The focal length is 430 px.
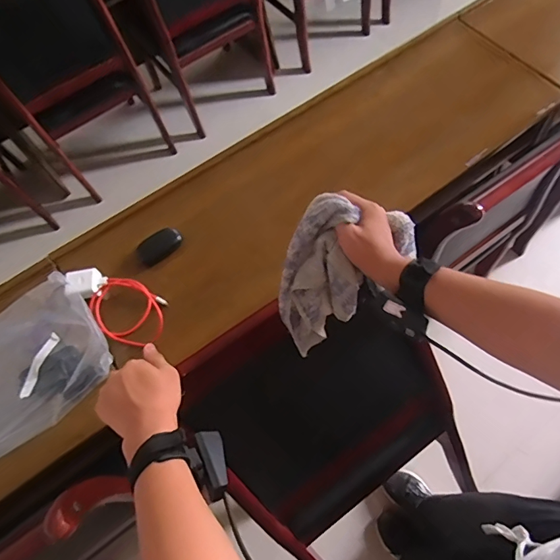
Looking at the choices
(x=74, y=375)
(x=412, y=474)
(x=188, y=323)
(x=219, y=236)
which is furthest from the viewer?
(x=412, y=474)

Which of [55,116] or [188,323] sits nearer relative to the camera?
[188,323]

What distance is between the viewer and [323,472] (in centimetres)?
84.5

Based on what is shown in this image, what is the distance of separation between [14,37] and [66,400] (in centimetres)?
142.6

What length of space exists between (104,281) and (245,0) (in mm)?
1354

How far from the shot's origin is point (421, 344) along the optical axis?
768 mm

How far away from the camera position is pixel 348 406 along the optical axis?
837mm

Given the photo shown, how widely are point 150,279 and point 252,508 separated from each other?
0.464m

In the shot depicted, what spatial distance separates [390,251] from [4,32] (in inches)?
66.59

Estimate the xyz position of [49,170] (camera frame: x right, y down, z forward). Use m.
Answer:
(-0.920, -0.430, 1.875)

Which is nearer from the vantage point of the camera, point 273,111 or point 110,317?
point 110,317

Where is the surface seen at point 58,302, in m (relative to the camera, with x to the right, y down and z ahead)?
(-0.415, 0.047, 0.858)

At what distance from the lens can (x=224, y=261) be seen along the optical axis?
951mm

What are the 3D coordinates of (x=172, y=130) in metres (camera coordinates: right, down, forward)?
(-0.467, -0.654, 2.019)

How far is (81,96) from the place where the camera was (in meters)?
1.638

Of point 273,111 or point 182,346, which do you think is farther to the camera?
point 273,111

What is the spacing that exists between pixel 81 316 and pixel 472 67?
97.9 centimetres

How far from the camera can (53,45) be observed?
1.673m

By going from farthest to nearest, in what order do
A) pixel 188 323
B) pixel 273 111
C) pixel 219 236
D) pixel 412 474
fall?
pixel 273 111
pixel 412 474
pixel 219 236
pixel 188 323

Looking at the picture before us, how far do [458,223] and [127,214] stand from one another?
724 mm

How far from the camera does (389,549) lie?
1150 mm

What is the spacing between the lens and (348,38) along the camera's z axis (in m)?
2.200

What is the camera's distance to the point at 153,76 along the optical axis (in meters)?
2.051
